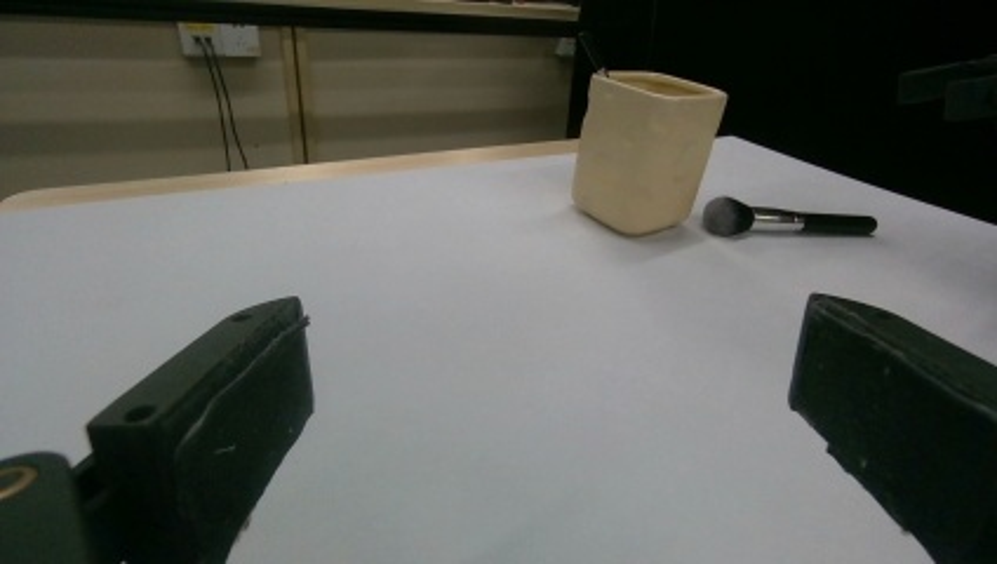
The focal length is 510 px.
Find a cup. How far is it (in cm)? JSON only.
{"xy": [654, 111], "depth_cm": 34.3}
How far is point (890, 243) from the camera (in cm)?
44.5
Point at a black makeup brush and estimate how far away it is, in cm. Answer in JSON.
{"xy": [732, 217], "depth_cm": 41.1}
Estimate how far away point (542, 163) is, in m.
0.528
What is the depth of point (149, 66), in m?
1.169
